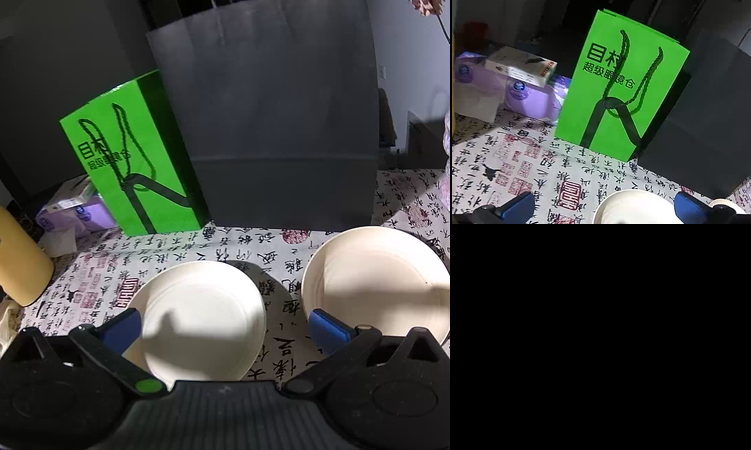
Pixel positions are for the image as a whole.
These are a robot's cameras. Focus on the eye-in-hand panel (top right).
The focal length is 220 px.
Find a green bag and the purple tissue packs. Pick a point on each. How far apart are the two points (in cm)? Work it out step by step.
Green bag: at (621, 85), depth ≈ 39.7 cm
Purple tissue packs: at (518, 91), depth ≈ 43.6 cm
Difference in the image plane ≈ 21.6 cm
Depth difference = 43.6 - 39.7 = 3.9 cm
Total distance = sqrt(difference in the image plane^2 + depth difference^2) = sqrt(21.6^2 + 3.9^2) = 21.9 cm
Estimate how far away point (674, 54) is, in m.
0.35
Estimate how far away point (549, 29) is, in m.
3.34
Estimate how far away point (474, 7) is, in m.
2.05
